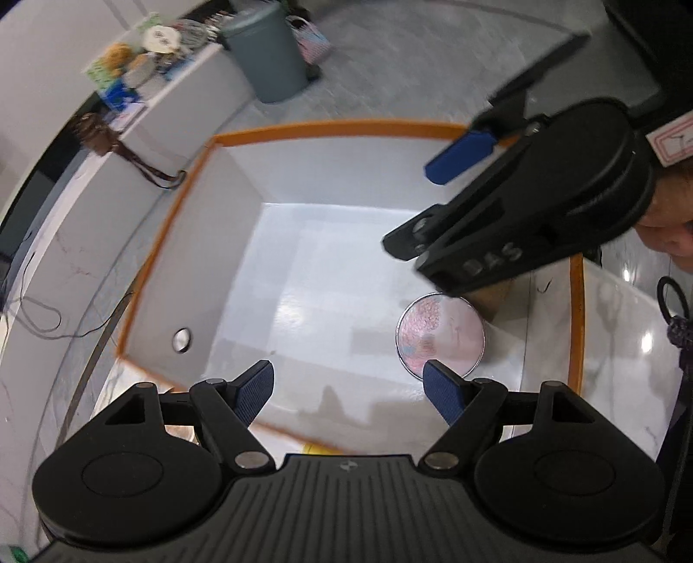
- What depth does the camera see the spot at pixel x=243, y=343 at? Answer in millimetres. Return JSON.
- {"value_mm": 284}
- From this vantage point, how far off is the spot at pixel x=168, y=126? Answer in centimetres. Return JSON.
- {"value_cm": 96.9}
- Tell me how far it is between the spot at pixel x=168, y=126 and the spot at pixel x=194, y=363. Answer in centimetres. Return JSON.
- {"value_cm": 111.3}
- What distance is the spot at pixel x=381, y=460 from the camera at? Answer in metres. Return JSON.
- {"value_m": 0.062}
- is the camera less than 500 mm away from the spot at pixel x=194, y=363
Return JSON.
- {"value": true}
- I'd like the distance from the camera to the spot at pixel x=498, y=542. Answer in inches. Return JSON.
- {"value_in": 1.5}
